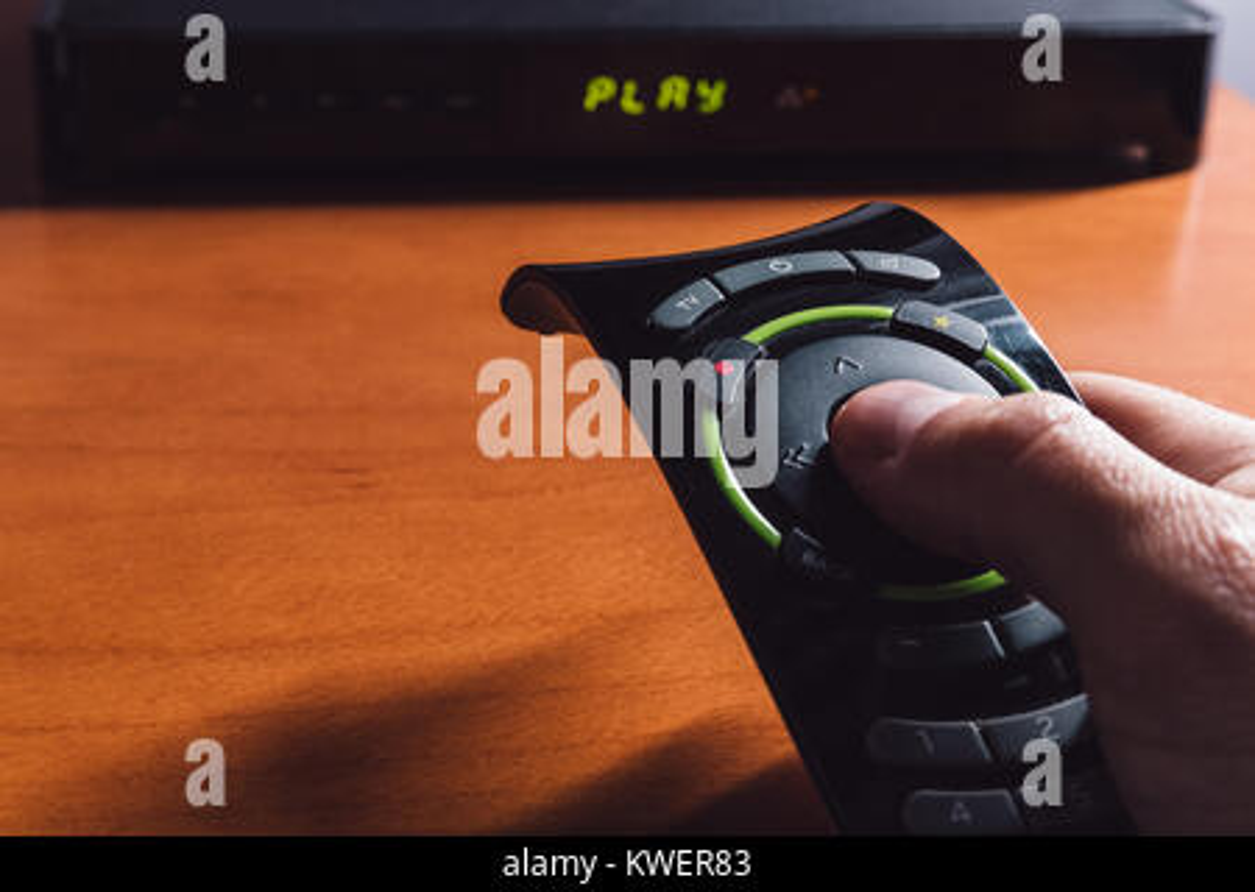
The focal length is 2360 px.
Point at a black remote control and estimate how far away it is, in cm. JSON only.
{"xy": [815, 556], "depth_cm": 29.3}
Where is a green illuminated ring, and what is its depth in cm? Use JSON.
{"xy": [765, 522], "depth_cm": 29.6}
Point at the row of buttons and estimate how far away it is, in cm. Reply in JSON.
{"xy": [785, 271], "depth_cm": 32.9}
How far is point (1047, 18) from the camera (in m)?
0.480
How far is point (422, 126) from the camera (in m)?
0.483
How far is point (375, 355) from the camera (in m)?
0.398
